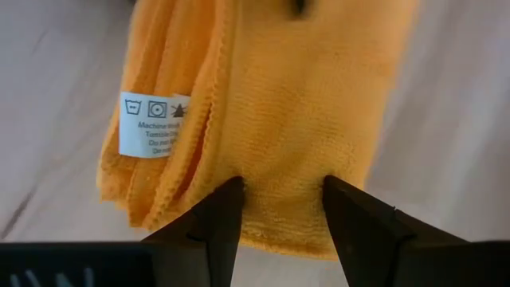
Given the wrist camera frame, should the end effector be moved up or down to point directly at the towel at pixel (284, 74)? In the wrist camera frame, the gripper points at the towel at pixel (284, 74) by going up.
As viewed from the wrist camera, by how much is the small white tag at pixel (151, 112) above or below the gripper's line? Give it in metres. To line the gripper up with the small white tag at pixel (151, 112) in its own frame, it must move 0.034 m up.
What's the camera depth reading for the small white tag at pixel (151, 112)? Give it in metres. The small white tag at pixel (151, 112) lies at roughly 0.097 m from the camera.
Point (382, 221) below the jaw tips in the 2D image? Yes.
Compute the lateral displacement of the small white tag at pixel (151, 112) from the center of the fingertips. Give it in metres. The side offset from the fingertips to the small white tag at pixel (151, 112) works out to 0.050 m to the left.
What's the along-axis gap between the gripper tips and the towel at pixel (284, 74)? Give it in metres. The approach-axis offset between the TCP and the towel at pixel (284, 74) is 0.016 m.
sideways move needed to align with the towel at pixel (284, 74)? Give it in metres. I need to move sideways to line up with the towel at pixel (284, 74), and the move is 0.001 m to the right.
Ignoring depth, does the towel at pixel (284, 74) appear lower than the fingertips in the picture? No.
